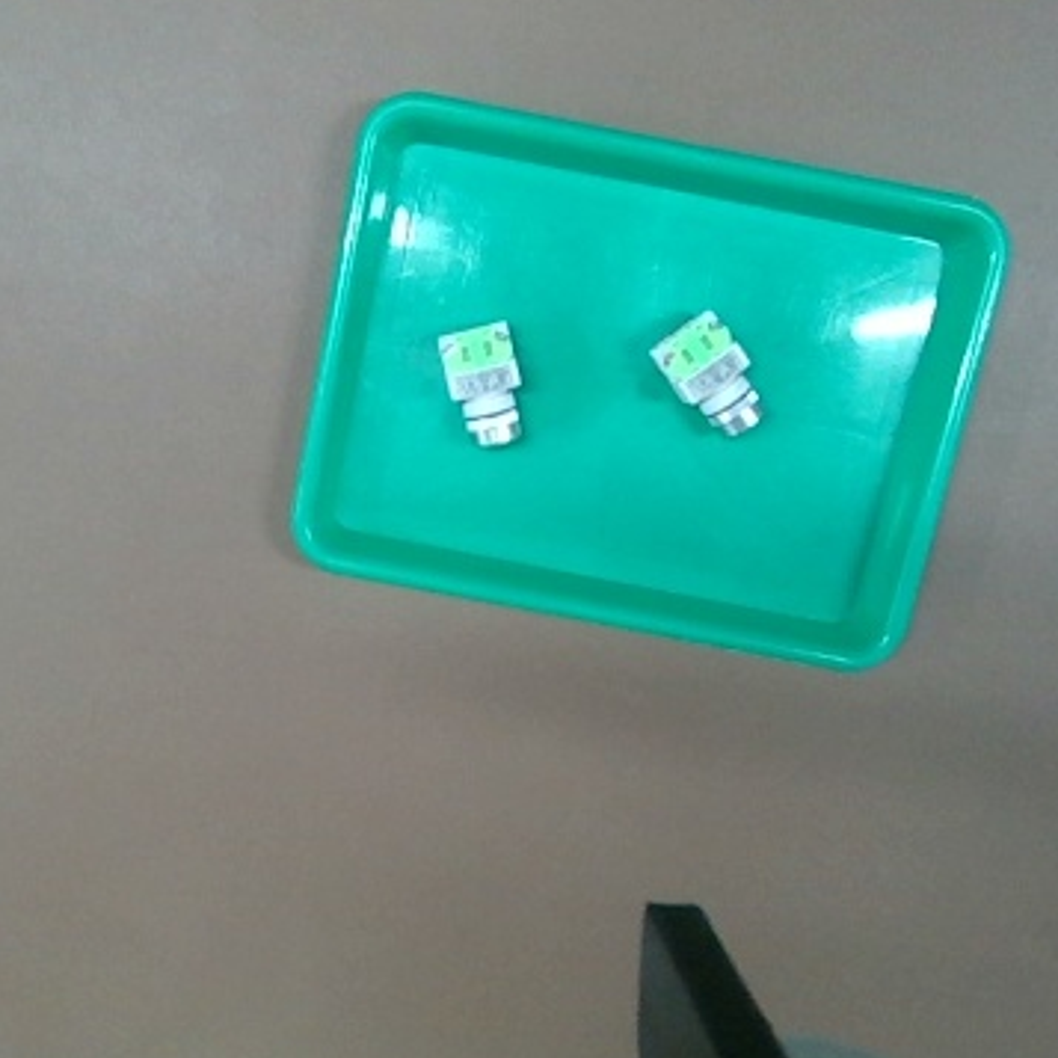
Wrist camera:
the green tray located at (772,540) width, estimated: 333 millimeters
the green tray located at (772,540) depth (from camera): 636 millimeters
